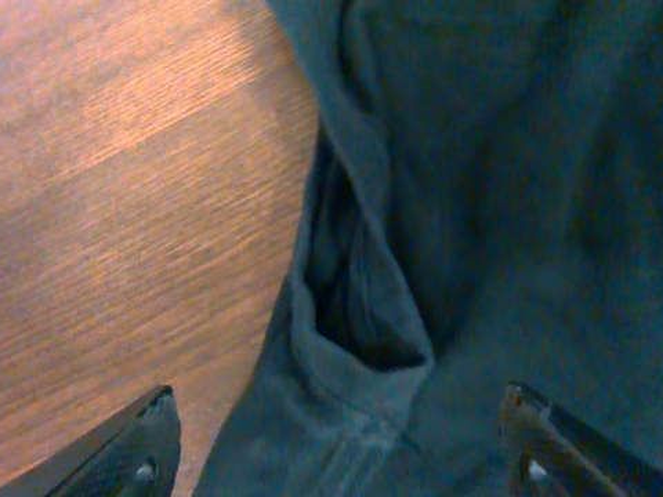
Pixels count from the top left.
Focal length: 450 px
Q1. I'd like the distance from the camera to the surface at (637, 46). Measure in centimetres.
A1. 16.4

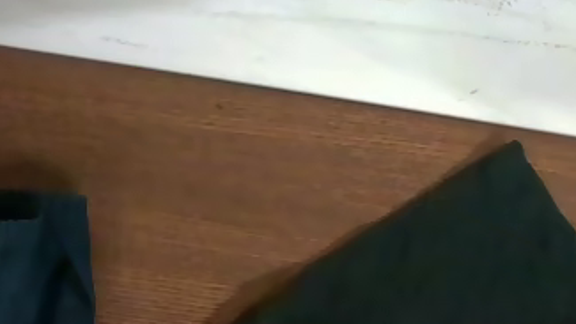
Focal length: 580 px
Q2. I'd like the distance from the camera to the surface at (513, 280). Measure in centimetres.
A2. 31.9

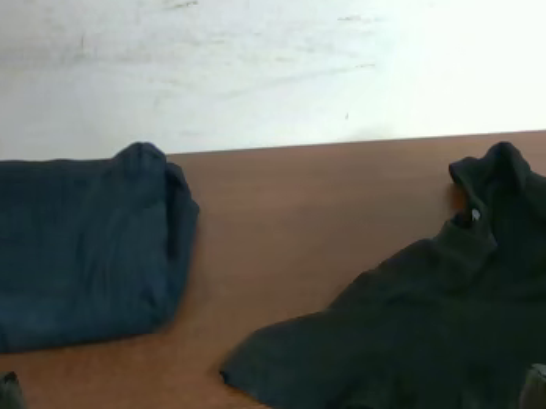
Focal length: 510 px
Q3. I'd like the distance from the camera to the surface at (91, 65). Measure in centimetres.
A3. 56.2

